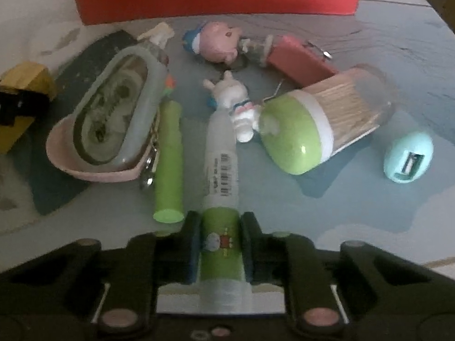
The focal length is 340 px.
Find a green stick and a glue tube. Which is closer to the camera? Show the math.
Green stick: at (167, 161), depth ≈ 19.6 cm
Glue tube: at (220, 194), depth ≈ 14.4 cm
Comparison: 14.4 < 19.6
Closer: glue tube
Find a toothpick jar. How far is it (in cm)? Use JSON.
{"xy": [326, 120], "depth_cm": 17.8}
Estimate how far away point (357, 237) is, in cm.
17.8
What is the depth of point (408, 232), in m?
0.177
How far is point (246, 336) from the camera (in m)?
0.052
